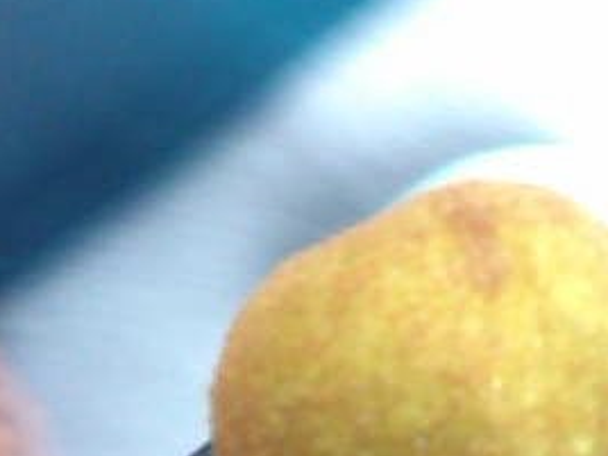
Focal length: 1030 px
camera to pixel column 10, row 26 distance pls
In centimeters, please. It's 32.3 cm away.
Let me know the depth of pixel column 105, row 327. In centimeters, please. About 30.8 cm from the camera.
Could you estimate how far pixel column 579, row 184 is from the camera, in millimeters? Somewhere near 334 mm.
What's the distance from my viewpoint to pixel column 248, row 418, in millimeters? 102 mm from the camera.
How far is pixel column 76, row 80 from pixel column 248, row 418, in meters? Close to 0.236 m.
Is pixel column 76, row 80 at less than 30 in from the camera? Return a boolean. true
